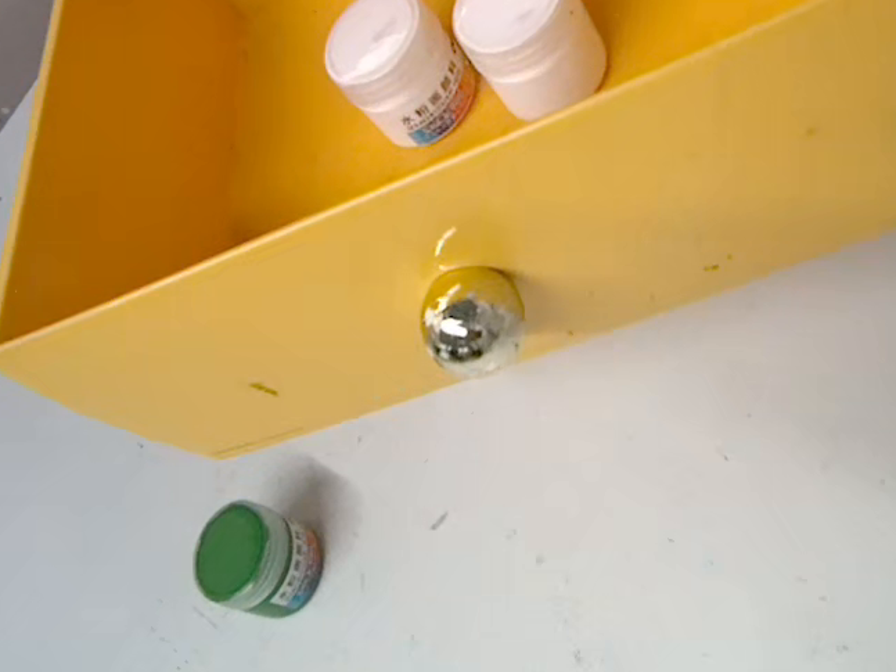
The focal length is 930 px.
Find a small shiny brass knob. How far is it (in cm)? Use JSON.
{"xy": [474, 313], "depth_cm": 19.7}
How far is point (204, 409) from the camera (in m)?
0.23
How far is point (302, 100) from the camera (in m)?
0.32
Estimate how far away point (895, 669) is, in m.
0.26
